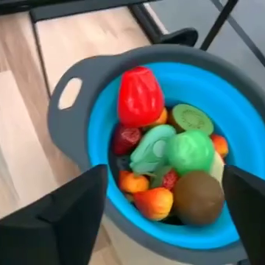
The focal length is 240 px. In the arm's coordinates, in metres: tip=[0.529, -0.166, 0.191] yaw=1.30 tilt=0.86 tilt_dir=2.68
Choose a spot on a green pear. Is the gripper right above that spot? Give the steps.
Green pear: pixel (173, 149)
Where the gripper would land: (133, 209)
Offset right in the image ≈ 0.042 m
Offset up in the image ≈ 0.061 m
Image right, in the arm's axes = (cos(yaw), sin(yaw)) = (cos(1.30), sin(1.30)) = (0.267, 0.964)
Image up, in the arm's axes = (-sin(yaw), cos(yaw)) = (-0.964, 0.267)
Move = offset right × image right + offset up × image up = 0.042 × (0.267, 0.964) + 0.061 × (-0.964, 0.267) = (-0.048, 0.057) m
Goal = tip + move = (0.529, -0.166) + (-0.048, 0.057) = (0.481, -0.109) m
Length of the move = √((-0.048)² + 0.057²) = 0.075 m
Lined up (within 0.02 m)? 0.075 ≥ 0.02, so no
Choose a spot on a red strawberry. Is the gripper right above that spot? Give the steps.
Red strawberry: pixel (140, 96)
Where the gripper would land: (133, 209)
Offset right in the image ≈ 0.004 m
Offset up in the image ≈ 0.102 m
Image right, in the arm's axes = (cos(yaw), sin(yaw)) = (cos(1.30), sin(1.30)) = (0.267, 0.964)
Image up, in the arm's axes = (-sin(yaw), cos(yaw)) = (-0.964, 0.267)
Move = offset right × image right + offset up × image up = 0.004 × (0.267, 0.964) + 0.102 × (-0.964, 0.267) = (-0.097, 0.031) m
Goal = tip + move = (0.529, -0.166) + (-0.097, 0.031) = (0.432, -0.135) m
Length of the move = √((-0.097)² + 0.031²) = 0.102 m
Lined up (within 0.02 m)? 0.102 ≥ 0.02, so no
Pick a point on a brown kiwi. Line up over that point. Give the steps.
Brown kiwi: pixel (199, 196)
Where the gripper would land: (133, 209)
Offset right in the image ≈ 0.060 m
Offset up in the image ≈ 0.013 m
Image right, in the arm's axes = (cos(yaw), sin(yaw)) = (cos(1.30), sin(1.30)) = (0.267, 0.964)
Image up, in the arm's axes = (-sin(yaw), cos(yaw)) = (-0.964, 0.267)
Move = offset right × image right + offset up × image up = 0.060 × (0.267, 0.964) + 0.013 × (-0.964, 0.267) = (0.003, 0.061) m
Goal = tip + move = (0.529, -0.166) + (0.003, 0.061) = (0.532, -0.105) m
Length of the move = √(0.003² + 0.061²) = 0.061 m
Already lined up (within 0.02 m)? 0.061 ≥ 0.02, so no
